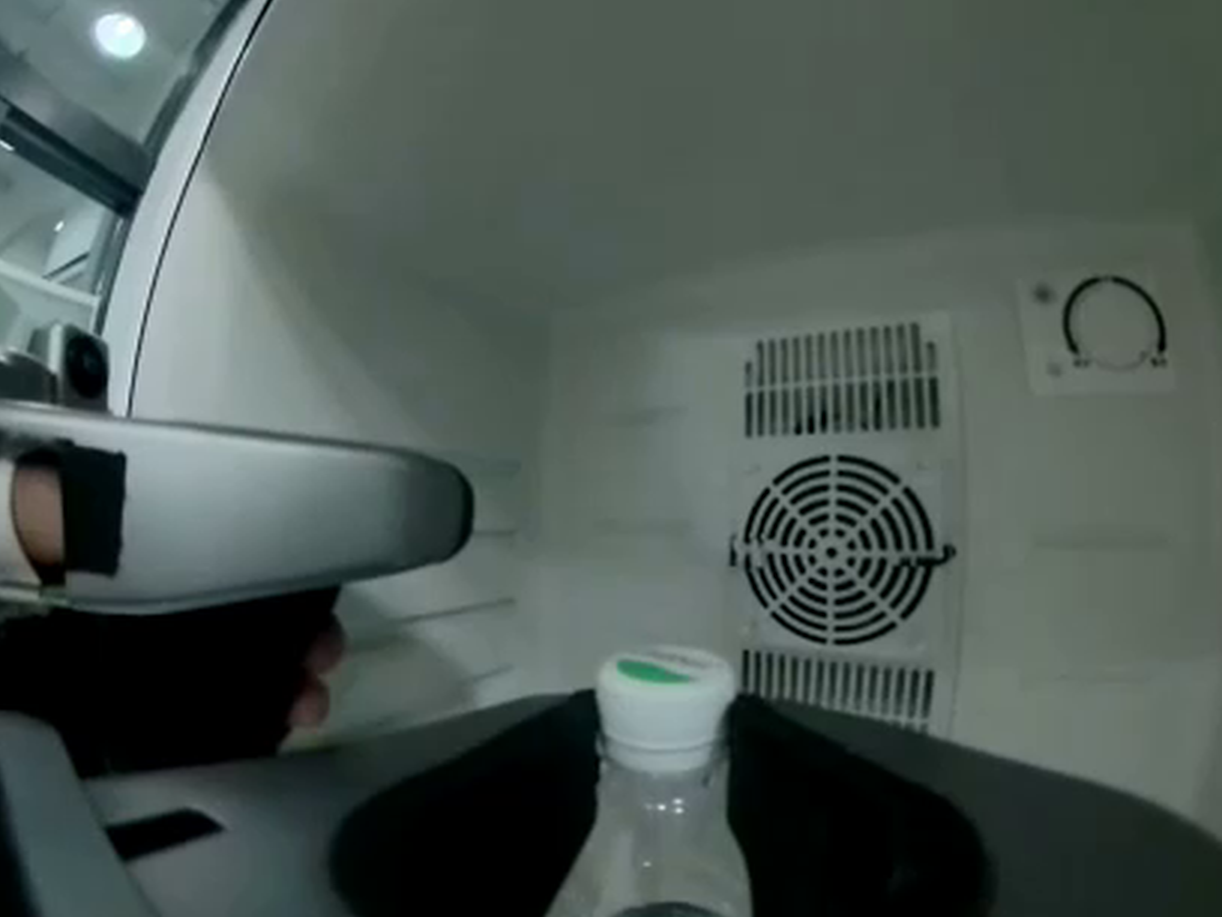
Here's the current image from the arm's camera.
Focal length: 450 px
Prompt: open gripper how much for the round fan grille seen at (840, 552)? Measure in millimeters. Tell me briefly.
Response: In reality, the round fan grille seen at (840, 552) is 81 mm wide.

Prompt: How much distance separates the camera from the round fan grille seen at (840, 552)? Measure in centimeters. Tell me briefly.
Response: Measured from the camera, the round fan grille seen at (840, 552) is 17.7 cm away.

